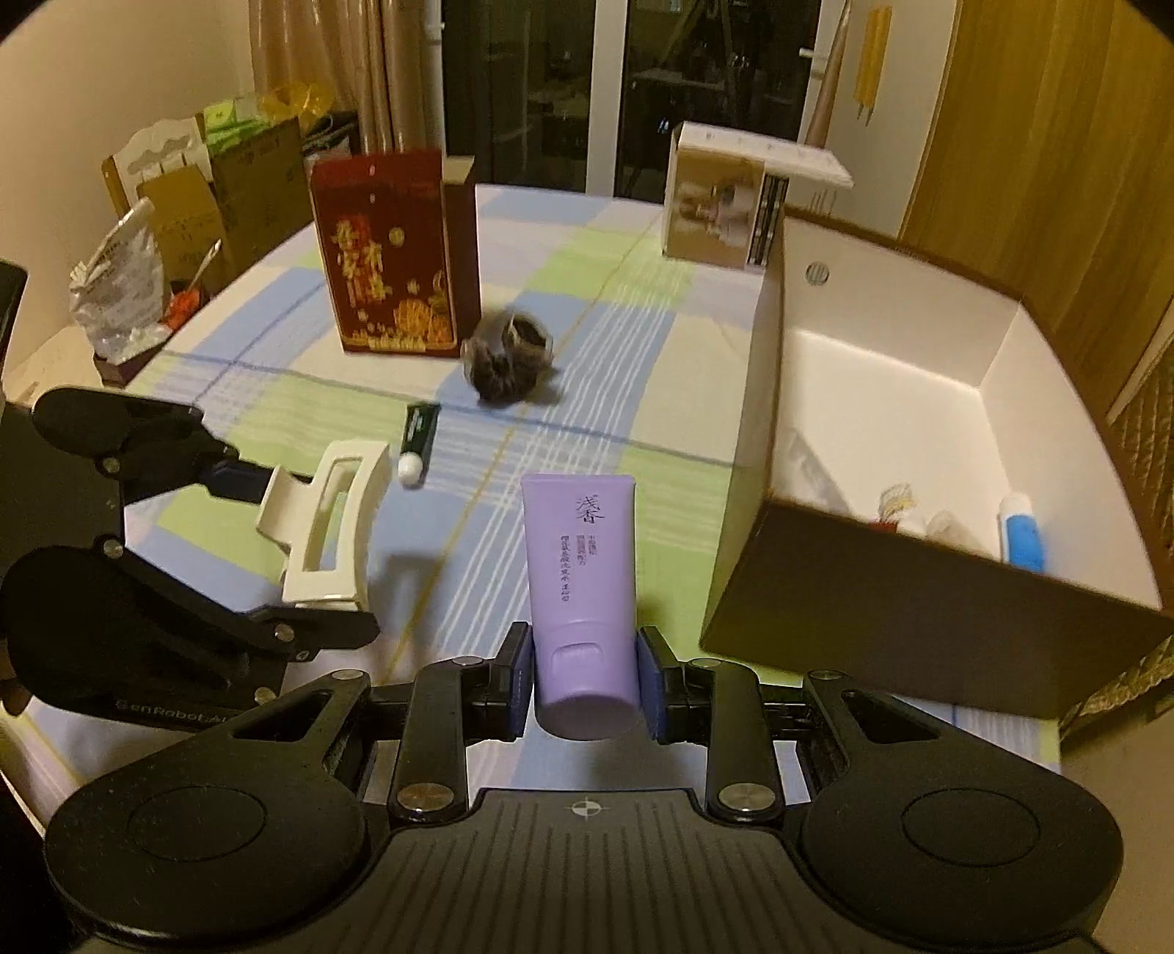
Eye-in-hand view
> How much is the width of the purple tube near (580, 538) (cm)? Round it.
Roughly 3 centimeters.
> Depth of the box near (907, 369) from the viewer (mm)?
Roughly 441 millimeters.
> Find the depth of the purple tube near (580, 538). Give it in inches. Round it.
Roughly 6 inches.
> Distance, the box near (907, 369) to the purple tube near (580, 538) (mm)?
Roughly 441 millimeters.
